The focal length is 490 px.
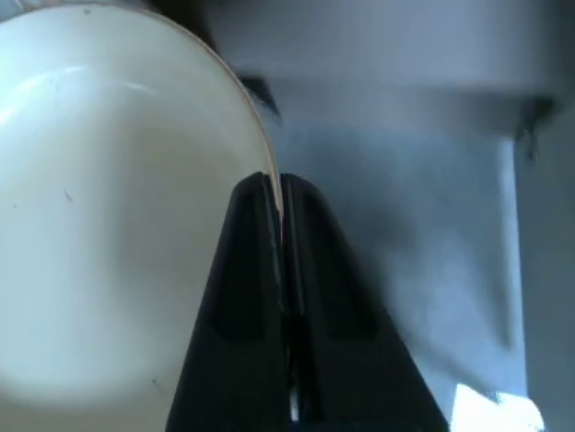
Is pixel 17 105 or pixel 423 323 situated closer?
pixel 17 105

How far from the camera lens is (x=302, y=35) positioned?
0.576 m

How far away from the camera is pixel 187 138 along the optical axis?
0.158 metres

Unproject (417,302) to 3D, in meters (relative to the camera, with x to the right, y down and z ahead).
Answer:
(0.230, 0.156, 0.905)

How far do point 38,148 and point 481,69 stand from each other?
1.566ft

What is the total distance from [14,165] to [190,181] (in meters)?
0.068

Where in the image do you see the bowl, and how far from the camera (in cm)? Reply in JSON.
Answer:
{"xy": [48, 220], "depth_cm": 16.5}

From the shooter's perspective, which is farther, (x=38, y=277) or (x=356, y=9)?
(x=356, y=9)

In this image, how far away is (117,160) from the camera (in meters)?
0.164

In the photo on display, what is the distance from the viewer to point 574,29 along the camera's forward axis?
499 millimetres

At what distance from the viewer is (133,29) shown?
153mm

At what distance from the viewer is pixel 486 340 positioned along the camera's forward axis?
0.882 metres

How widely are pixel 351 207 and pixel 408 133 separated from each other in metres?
0.168

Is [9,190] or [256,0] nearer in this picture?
[9,190]

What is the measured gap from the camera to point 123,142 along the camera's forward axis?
164 millimetres

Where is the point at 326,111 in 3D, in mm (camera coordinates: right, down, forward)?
(67, -186, 873)

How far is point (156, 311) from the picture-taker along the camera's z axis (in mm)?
158

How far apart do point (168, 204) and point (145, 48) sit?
52 mm
